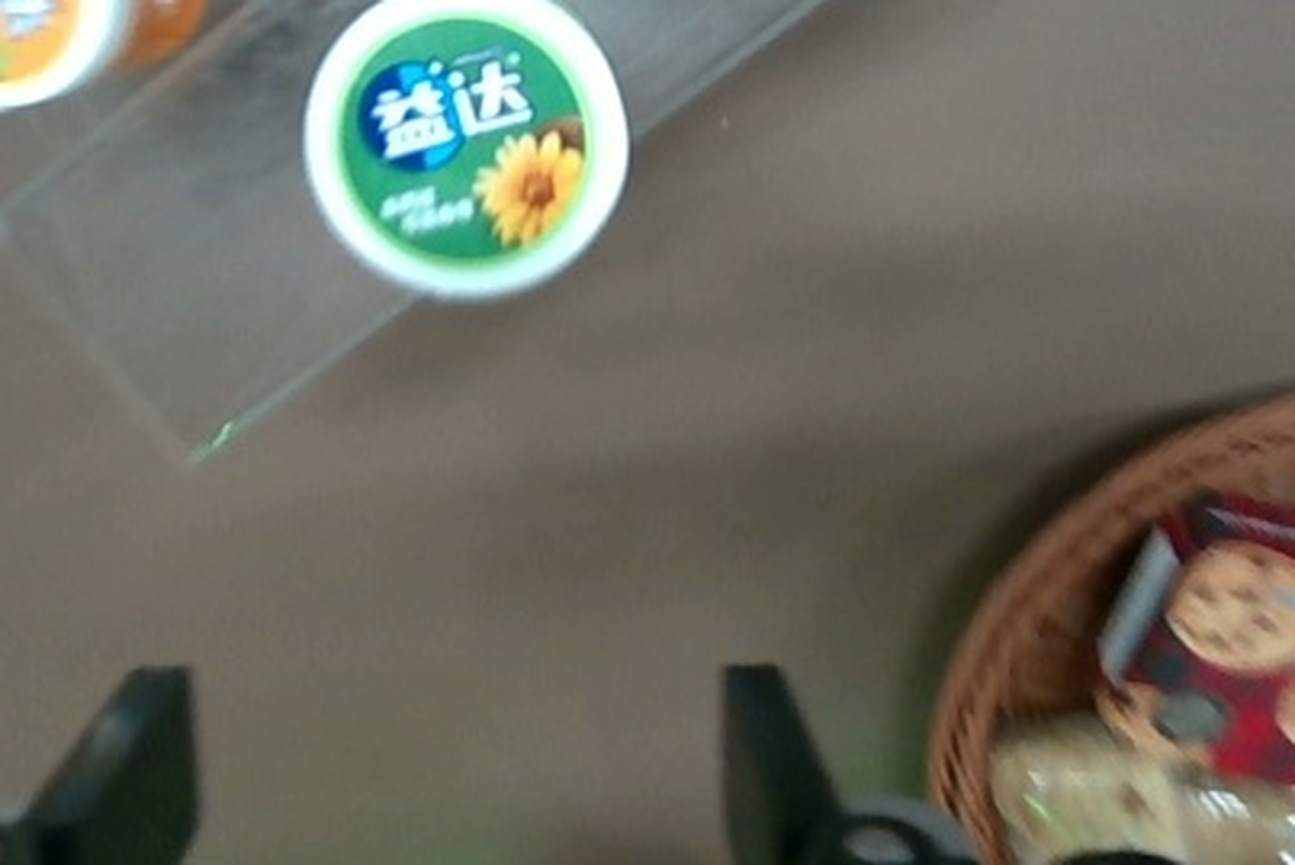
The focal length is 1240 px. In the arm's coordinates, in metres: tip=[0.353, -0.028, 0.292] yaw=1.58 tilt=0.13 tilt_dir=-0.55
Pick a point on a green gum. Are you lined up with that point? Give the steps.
Green gum: pixel (461, 133)
Spot straight below the gripper: (577, 227)
Error right in the image ≈ -0.007 m
Error up in the image ≈ 0.063 m
Image right, in the arm's axes = (cos(yaw), sin(yaw)) = (cos(1.58), sin(1.58)) = (-0.009, 1.000)
Image up, in the arm's axes = (-sin(yaw), cos(yaw)) = (-1.000, -0.009)
Move = error right × image right + error up × image up = -0.007 × (-0.009, 1.000) + 0.063 × (-1.000, -0.009) = (-0.063, -0.008) m
Goal = tip + move = (0.353, -0.028) + (-0.063, -0.008) = (0.290, -0.036) m
Distance to move = √((-0.063)² + (-0.008)²) = 0.064 m
Lined up (within 0.02 m)? 0.064 ≥ 0.02, so no
